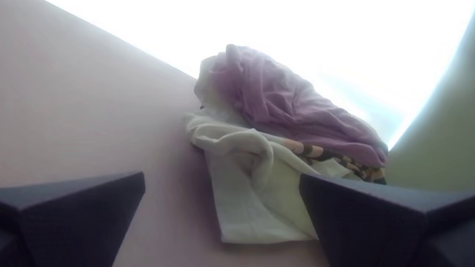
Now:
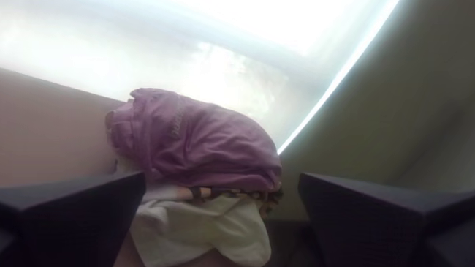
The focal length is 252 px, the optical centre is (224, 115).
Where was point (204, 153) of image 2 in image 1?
[314, 110]
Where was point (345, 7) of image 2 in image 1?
[417, 41]
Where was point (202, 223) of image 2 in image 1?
hidden
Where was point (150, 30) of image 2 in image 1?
[244, 31]
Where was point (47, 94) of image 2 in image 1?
[128, 51]
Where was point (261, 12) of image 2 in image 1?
[348, 34]
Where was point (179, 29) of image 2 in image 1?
[271, 36]
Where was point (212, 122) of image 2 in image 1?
[316, 94]
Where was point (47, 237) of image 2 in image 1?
on the gripper
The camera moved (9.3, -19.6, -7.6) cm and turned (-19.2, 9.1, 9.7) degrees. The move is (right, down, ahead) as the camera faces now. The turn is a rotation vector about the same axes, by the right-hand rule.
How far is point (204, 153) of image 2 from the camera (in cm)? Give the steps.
In image 1: (314, 110)
Lens distortion: small
Without the rotation = (314, 110) rotated by (19.2, -9.1, -9.7) degrees = (266, 11)
Shift in y = 11 − 153 = -142 px
Pixels from centre = 11 − 115 = -104 px
Depth = (focal length × move down − pixels from centre × move ahead) / shift = (252 × (-19.6) − (-104) × (-7.6)) / (-142) = (-4939.2 − 790.4) / (-142) = -5729.6 / (-142) = 40.3 cm
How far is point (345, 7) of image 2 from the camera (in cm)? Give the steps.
In image 1: (417, 41)
Lens distortion: too large to triangulate
Estimated depth ≈ 61.1 cm
